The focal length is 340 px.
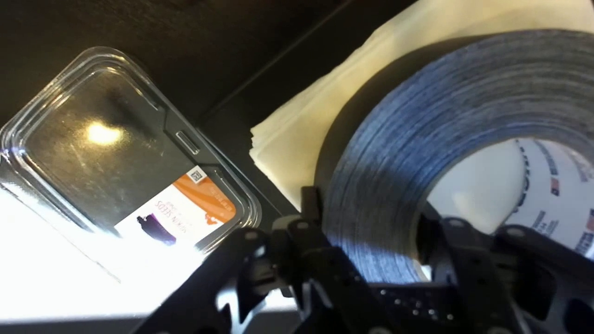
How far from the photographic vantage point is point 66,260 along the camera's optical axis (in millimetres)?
284

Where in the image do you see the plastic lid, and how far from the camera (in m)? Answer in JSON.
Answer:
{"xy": [93, 157], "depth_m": 0.254}

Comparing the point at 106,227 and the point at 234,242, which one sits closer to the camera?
the point at 234,242

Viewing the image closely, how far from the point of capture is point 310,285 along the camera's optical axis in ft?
0.322

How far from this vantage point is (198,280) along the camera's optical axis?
0.096 meters

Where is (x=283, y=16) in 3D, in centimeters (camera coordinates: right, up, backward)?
(-1.0, 10.1, -22.5)

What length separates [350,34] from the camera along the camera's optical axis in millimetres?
226

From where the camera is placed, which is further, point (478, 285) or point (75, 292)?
point (75, 292)

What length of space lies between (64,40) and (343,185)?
0.216 meters

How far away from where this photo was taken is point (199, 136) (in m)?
0.251

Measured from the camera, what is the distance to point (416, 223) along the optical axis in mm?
140

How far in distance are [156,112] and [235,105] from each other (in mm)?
57

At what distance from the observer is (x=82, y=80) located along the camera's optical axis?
0.234 m

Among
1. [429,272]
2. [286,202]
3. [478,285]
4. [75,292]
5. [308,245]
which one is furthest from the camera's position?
[75,292]

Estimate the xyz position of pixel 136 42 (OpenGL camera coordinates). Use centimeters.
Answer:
(-10.8, 8.4, -22.7)

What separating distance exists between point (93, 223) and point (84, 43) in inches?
5.40

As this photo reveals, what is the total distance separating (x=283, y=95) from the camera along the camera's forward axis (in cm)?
24.3

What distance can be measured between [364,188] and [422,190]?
2.3cm
